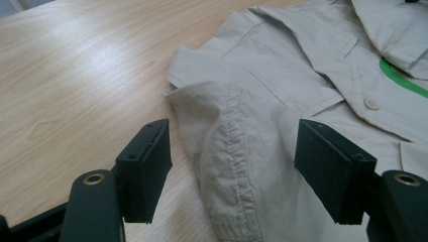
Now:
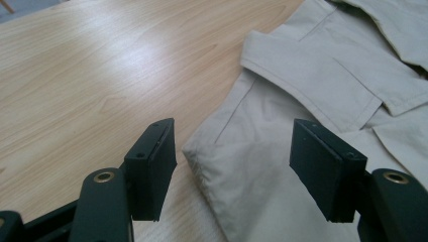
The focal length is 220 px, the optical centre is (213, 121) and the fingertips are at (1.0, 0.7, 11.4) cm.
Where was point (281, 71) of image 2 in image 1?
[201, 86]
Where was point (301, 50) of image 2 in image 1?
[218, 65]
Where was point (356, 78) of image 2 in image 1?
[268, 88]
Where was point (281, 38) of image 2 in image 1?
[205, 53]
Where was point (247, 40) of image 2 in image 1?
[174, 56]
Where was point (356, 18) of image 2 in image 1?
[280, 29]
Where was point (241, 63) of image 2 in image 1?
[167, 78]
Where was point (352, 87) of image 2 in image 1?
[265, 96]
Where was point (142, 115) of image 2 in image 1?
[74, 138]
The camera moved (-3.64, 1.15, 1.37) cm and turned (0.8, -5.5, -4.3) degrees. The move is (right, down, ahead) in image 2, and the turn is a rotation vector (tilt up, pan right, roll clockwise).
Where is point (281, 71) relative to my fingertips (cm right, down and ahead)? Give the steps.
Match in image 1: (201, 86)
Lens distortion: small
Without the rotation = (201, 86) rotated by (-0.8, 5.5, 4.3) degrees = (225, 89)
Disparity in x = 225 − 281 = -56 px
Pixels from centre = 225 − 213 = 12 px
Depth = (focal length × move right − pixels from centre × move ahead) / disparity = (220 × (-3.64) − 12 × 1.37) / (-56) = (-800.8 − 16.44) / (-56) = -817.24 / (-56) = 14.6 cm
Right of the camera = (x − centre x) × depth / focal length = (281 − 213) × 14.6 / 220 = 4.5 cm
Down from the camera = (y − centre y) × depth / focal length = (71 − 121) × 14.6 / 220 = -3.3 cm
Offset = (right, down, depth) − fingertips = (4.5, -3.3, 14.6) − (1.0, 0.7, 11.4) = (3.5, -4.0, 3.2) cm
Is that point where the fingertips would close? no
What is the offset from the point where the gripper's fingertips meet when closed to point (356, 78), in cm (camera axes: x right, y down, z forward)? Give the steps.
Match in image 1: (268, 88)
Lens distortion: small
Without the rotation = (268, 88) rotated by (-0.8, 5.5, 4.3) degrees = (293, 95)
Disparity in x = 293 − 356 = -63 px
Pixels from centre = 293 − 213 = 80 px
Depth = (focal length × move right − pixels from centre × move ahead) / disparity = (220 × (-3.64) − 80 × 1.37) / (-63) = (-800.8 − 109.6) / (-63) = -910.4 / (-63) = 14.5 cm
Right of the camera = (x − centre x) × depth / focal length = (356 − 213) × 14.5 / 220 = 9.4 cm
Down from the camera = (y − centre y) × depth / focal length = (78 − 121) × 14.5 / 220 = -2.8 cm
Offset = (right, down, depth) − fingertips = (9.4, -2.8, 14.5) − (1.0, 0.7, 11.4) = (8.4, -3.5, 3.1) cm
Is that point where the fingertips would close? no
